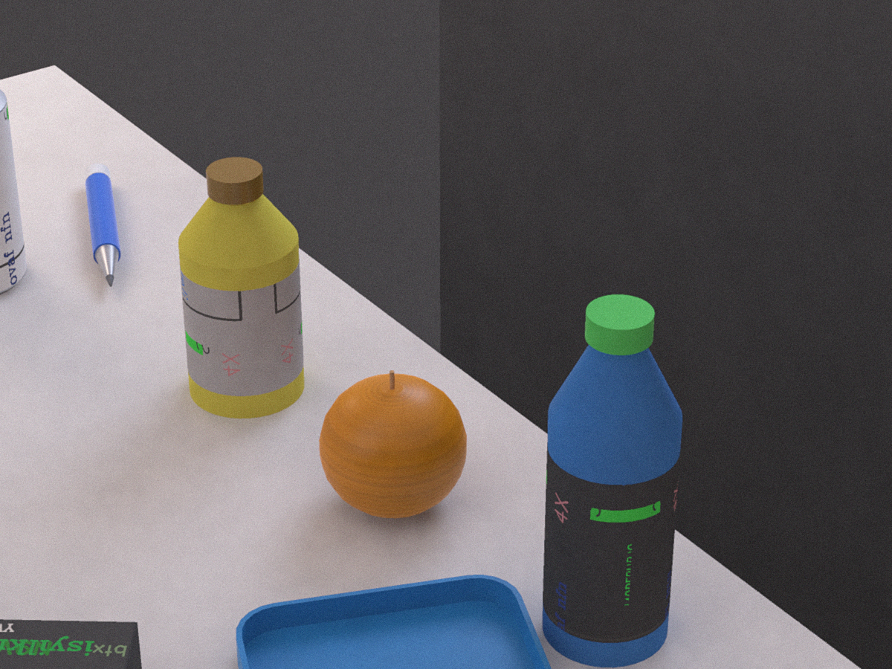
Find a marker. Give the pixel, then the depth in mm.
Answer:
(102, 219), 1342 mm

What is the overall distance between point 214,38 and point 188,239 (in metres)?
2.013

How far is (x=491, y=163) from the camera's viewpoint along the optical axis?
1797mm

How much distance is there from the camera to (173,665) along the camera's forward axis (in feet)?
3.298

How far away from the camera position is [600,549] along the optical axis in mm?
968

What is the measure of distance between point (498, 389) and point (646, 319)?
3.199 ft

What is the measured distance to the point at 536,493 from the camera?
1.122m

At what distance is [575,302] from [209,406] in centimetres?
62.4

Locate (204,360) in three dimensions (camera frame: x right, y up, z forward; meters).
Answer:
(-0.133, -0.014, 1.170)

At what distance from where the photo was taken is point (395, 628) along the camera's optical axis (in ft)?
3.358

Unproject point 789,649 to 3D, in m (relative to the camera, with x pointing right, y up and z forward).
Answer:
(0.163, -0.150, 1.015)

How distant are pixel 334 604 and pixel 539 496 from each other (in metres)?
0.148

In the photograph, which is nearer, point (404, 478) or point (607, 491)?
point (607, 491)

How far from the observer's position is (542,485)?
3.700ft

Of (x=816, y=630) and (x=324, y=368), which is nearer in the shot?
(x=324, y=368)

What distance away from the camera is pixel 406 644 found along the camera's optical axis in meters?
1.014

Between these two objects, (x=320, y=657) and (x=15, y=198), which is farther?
(x=15, y=198)

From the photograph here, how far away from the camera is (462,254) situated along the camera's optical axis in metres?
1.882
